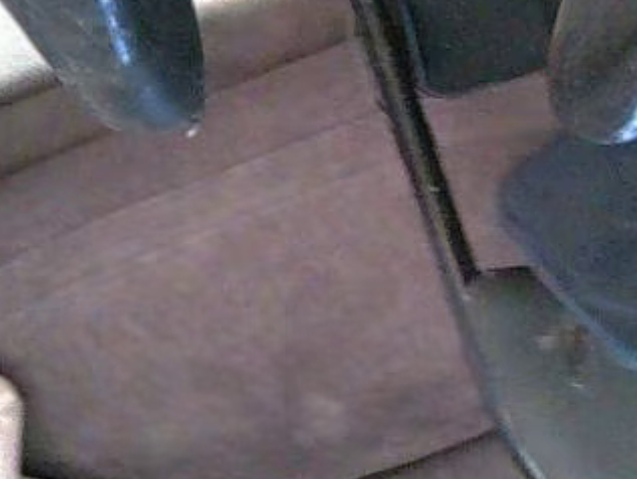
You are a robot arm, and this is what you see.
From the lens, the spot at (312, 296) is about 64.1 cm away.
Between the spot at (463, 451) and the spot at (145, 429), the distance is 35.9 cm.
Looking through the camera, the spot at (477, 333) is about 35.7 cm away.
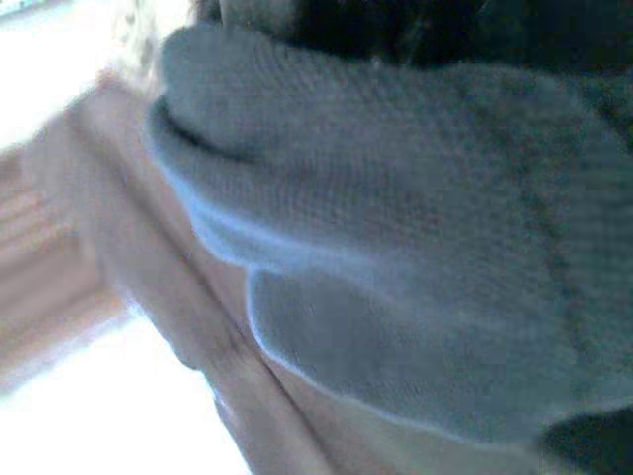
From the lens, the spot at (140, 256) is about 95.6 cm away.
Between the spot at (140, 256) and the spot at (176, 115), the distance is 98.4 cm.
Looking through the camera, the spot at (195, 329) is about 91.9 cm away.
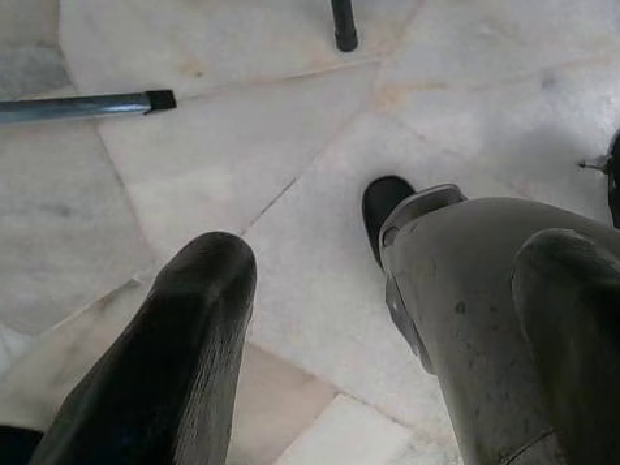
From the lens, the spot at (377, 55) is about 56.5 cm away.
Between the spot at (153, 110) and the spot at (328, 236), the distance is 24.0 cm.
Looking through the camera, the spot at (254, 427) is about 63.4 cm away.
